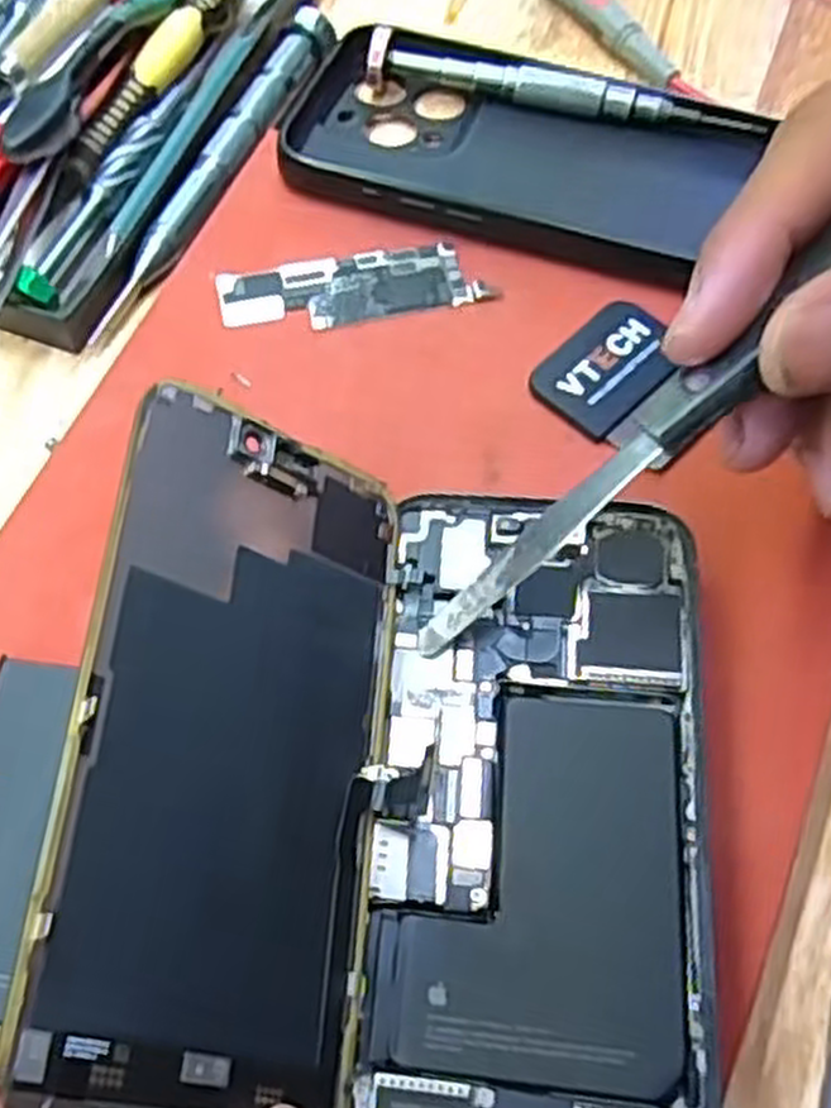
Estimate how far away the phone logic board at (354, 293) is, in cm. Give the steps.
Endpoints: (222, 322), (483, 282)
Physical size ≈ 7.2 cm
Apparent size = √((483 − 222)² + (322 − 282)²) = 264 px
Focal length ≈ 1000 px
Distance = focal length × physical size ÷ apparent size = 1000 × 7.2 ÷ 264 = 27.3 cm
